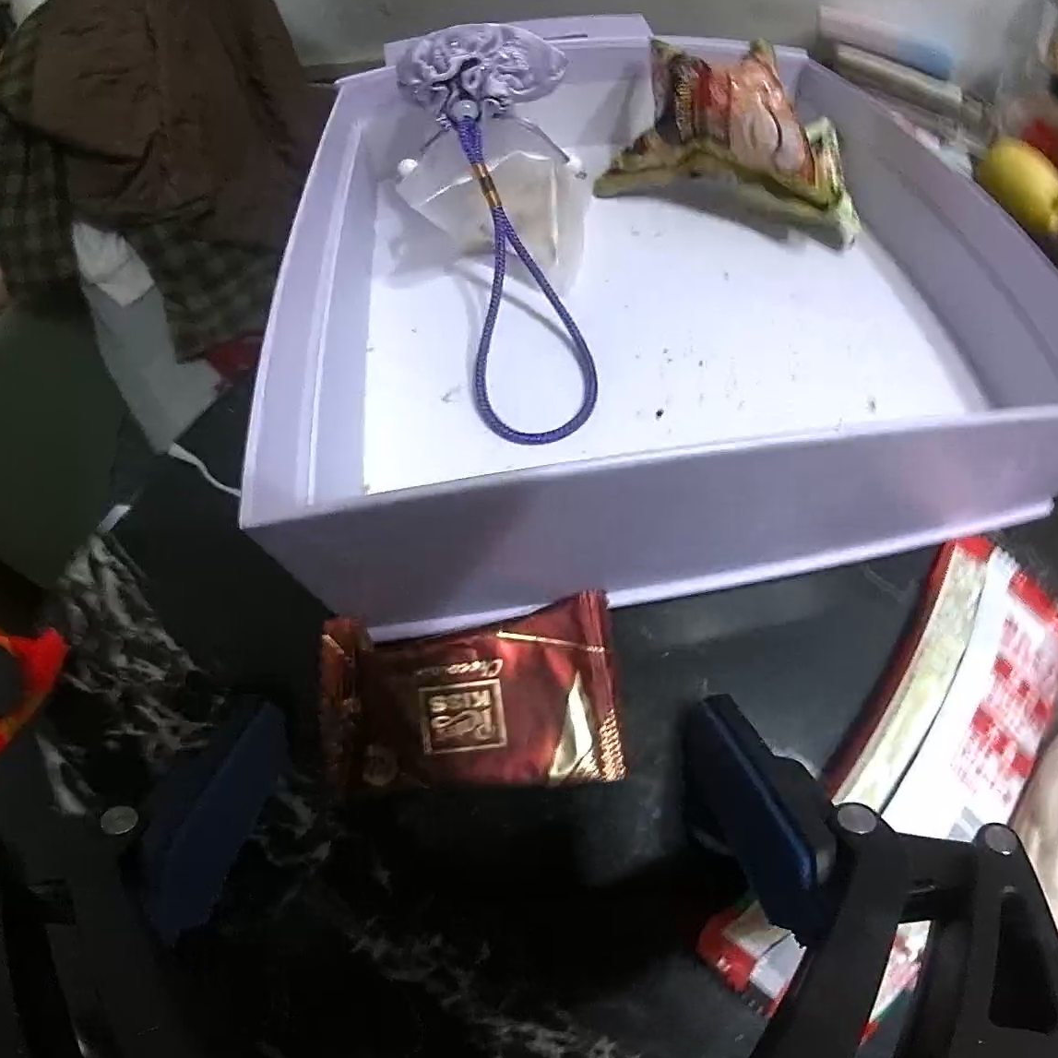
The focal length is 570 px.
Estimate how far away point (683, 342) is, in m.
0.155
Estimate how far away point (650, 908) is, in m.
0.098
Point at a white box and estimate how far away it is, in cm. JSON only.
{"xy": [911, 386], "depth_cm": 13.9}
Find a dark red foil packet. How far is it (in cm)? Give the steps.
Pixel: (511, 703)
Opposite edges: (320, 716), (614, 684)
Size in pixels = sqrt((614 - 320)**2 + (716 - 684)**2) = 296 px
Physical size ~ 6.3 cm
Distance = focal length * physical size / size in pixels = 570 * 6.3 / 296 = 12.1 cm
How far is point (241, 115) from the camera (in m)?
0.518
